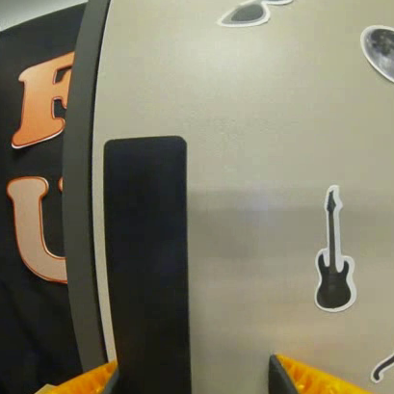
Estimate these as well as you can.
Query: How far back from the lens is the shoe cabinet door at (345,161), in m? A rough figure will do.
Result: 0.13 m
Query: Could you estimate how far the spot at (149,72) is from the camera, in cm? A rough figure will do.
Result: 14 cm
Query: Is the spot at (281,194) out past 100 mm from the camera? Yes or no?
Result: yes
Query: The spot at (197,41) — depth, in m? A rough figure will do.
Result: 0.14 m
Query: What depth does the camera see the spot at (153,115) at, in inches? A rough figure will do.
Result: 5 in
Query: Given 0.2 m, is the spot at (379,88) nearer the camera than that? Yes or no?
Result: yes
